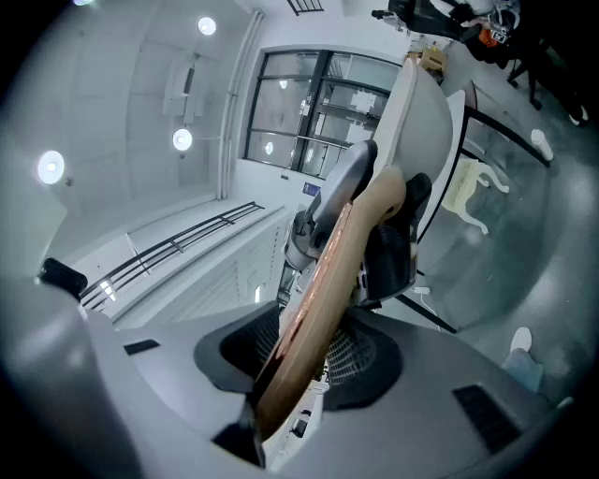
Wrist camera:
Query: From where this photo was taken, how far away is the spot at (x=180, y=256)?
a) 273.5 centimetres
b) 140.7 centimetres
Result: b)
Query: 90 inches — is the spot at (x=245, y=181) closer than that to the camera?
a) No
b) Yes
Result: a)
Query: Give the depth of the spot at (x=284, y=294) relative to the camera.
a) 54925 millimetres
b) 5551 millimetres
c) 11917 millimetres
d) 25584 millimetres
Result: b)
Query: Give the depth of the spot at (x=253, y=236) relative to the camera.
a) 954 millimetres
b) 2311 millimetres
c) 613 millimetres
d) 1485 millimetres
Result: b)
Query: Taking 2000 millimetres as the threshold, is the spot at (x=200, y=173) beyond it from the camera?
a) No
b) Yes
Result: b)
